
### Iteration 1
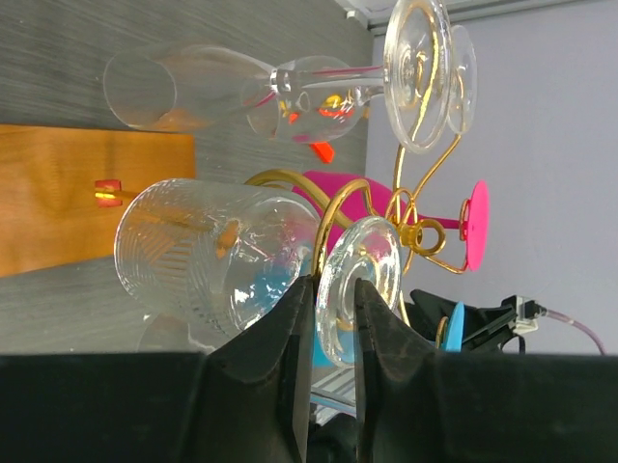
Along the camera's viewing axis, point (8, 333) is 14.6 in out.
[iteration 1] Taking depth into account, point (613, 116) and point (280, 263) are 29.8 in apart.
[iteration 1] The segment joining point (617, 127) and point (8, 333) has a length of 34.4 in.

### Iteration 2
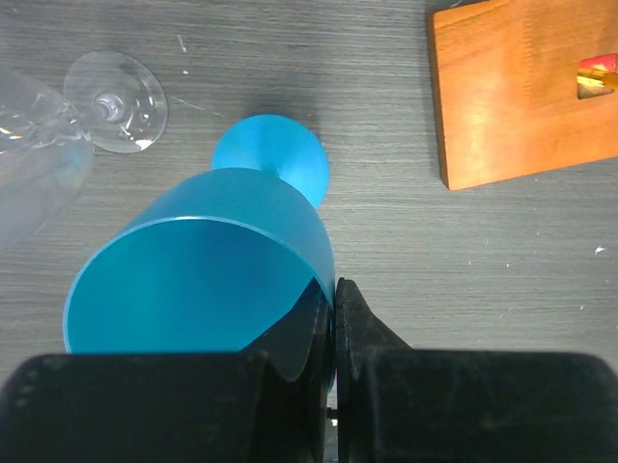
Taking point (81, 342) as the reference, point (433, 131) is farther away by 6.8 in.
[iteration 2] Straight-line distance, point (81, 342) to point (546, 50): 11.6 in.
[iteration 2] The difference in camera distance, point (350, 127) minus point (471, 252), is -1.8 in.

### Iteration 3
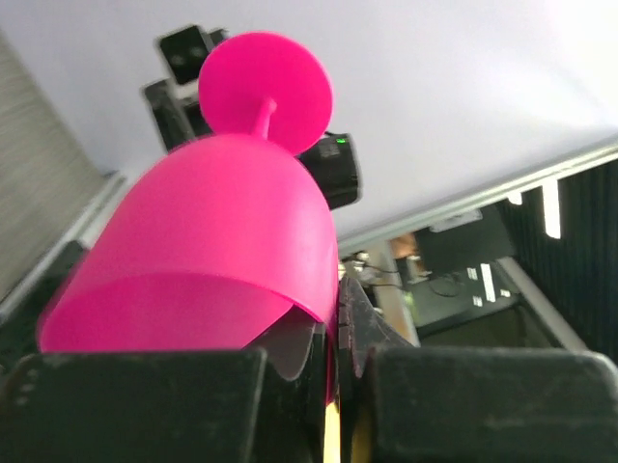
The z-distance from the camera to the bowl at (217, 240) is 4.1 in.
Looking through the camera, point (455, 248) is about 39.1 in away.
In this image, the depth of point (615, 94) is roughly 28.6 in.
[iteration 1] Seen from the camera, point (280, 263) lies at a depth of 6.8 in.

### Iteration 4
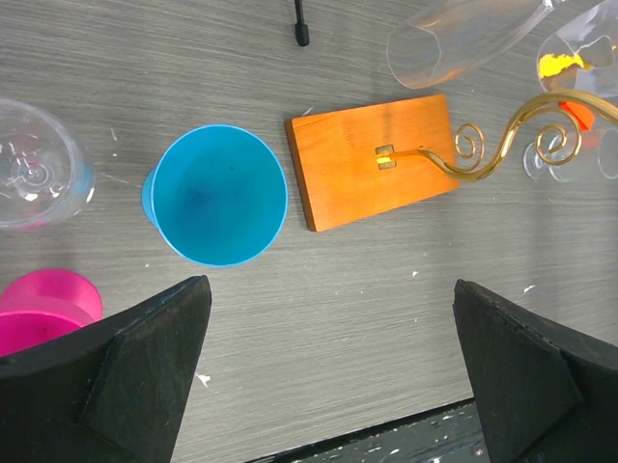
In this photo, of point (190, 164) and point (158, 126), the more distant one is point (158, 126).
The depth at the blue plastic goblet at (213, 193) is 14.0 in.

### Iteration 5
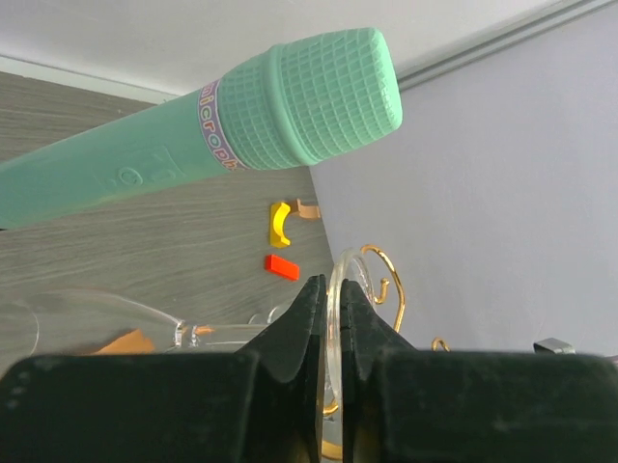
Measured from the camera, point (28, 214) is 7.9 in away.
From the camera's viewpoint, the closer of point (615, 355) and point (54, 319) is point (54, 319).
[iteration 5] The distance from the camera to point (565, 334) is 28.2 in.
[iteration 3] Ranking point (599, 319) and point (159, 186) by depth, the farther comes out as point (599, 319).
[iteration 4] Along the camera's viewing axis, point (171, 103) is 15.4 in out.
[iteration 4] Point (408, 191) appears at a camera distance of 19.3 in.
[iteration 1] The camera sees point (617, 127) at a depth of 26.2 in.
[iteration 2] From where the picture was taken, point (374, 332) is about 3.6 in away.
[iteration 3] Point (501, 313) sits 155.8 in from the camera.
